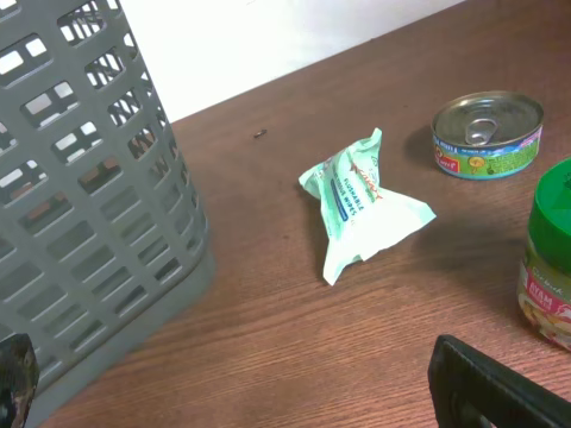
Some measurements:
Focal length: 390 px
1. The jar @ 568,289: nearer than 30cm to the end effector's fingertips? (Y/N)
Y
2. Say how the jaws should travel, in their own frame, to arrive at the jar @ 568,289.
15.0cm right / 3.2cm down / 7.2cm forward
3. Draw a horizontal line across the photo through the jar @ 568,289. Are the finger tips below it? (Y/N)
Y
